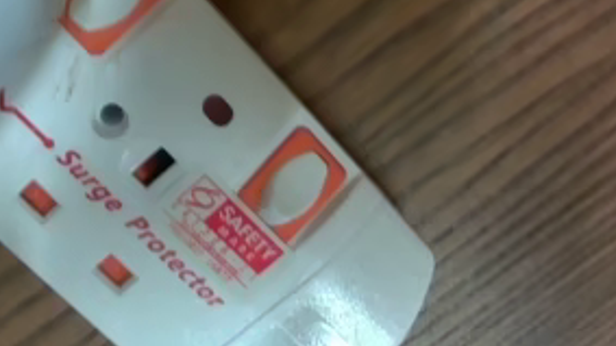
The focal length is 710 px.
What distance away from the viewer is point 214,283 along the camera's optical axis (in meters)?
0.149

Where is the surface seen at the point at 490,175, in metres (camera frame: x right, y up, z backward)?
(0.043, 0.000, -0.181)

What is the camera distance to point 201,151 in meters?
0.140

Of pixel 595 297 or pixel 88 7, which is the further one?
pixel 595 297

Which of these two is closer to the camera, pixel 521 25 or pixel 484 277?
pixel 521 25

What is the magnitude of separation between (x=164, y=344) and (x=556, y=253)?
4.03 inches

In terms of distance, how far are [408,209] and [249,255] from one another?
0.160 ft

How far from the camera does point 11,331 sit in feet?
0.569

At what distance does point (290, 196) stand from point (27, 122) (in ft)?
0.181

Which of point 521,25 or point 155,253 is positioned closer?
point 155,253

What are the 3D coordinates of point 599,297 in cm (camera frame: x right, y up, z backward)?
(7.4, -3.2, -19.8)

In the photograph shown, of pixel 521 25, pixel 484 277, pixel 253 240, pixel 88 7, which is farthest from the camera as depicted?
pixel 484 277

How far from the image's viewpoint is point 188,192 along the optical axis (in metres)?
0.142

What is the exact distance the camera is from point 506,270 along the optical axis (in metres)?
0.191

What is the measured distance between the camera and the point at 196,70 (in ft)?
0.446

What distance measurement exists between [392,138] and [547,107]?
37 millimetres

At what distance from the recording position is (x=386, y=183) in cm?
17.7

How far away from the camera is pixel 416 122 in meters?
0.173

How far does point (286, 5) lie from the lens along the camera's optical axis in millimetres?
158

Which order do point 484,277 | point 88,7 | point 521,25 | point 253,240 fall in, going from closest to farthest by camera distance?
point 88,7 < point 253,240 < point 521,25 < point 484,277

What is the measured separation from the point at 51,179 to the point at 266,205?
1.74 inches

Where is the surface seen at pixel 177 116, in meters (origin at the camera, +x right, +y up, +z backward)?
(-0.026, 0.011, -0.137)

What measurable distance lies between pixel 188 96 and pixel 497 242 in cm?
9.2
